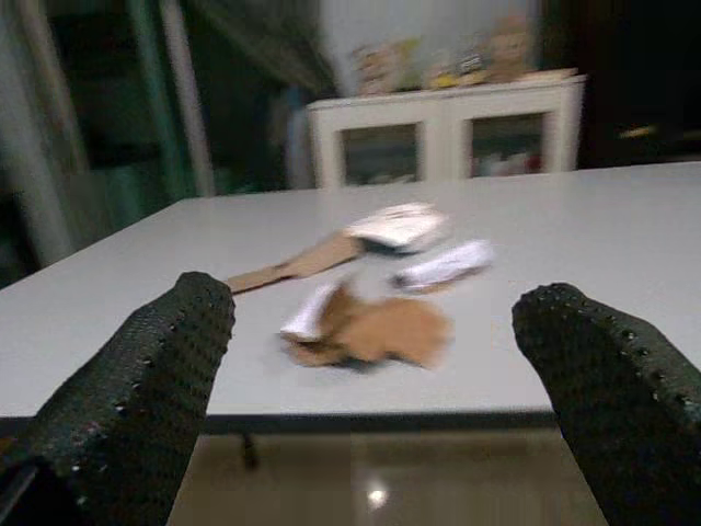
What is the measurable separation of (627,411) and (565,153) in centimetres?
128.3

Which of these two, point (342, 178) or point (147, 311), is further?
point (342, 178)

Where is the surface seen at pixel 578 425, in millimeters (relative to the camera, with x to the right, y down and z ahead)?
(43, 31, 81)

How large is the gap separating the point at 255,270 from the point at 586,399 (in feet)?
1.457

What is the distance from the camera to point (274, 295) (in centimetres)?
42.4

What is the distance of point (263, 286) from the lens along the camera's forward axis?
1.473 feet

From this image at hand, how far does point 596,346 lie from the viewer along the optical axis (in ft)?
0.251

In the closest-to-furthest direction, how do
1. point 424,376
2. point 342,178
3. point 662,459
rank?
point 662,459 → point 424,376 → point 342,178

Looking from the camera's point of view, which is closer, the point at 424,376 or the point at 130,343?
the point at 130,343

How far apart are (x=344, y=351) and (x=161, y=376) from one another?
237 millimetres

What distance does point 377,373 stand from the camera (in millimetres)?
286

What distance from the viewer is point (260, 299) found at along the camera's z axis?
1.372ft

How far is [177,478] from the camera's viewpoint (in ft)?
0.240

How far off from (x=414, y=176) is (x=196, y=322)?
1216 millimetres

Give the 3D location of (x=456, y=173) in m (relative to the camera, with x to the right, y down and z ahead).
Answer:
(0.307, -0.235, 1.228)

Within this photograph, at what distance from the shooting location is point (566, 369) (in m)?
0.085

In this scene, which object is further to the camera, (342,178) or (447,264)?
(342,178)

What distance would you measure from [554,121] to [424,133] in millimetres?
348

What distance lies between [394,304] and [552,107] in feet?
3.405

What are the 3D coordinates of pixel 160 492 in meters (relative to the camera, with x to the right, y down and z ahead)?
(-0.029, 0.036, 0.067)

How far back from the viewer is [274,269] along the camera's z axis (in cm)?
48.6

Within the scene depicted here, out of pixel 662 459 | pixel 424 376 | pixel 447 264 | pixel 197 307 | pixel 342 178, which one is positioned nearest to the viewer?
pixel 662 459

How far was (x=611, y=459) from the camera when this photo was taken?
0.072 m
